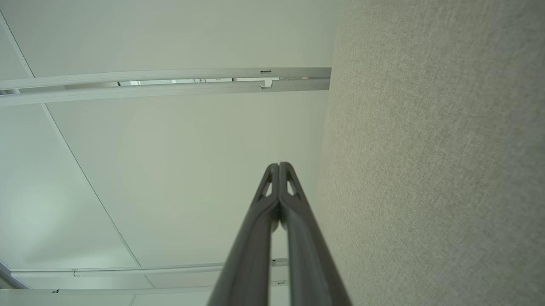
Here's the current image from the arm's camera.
camera range to point (190,120): 66.3 centimeters
point (486,128) / point (190,120) distance: 67.0 centimeters
real distance point (129,109) to point (426,151): 74.2 centimeters
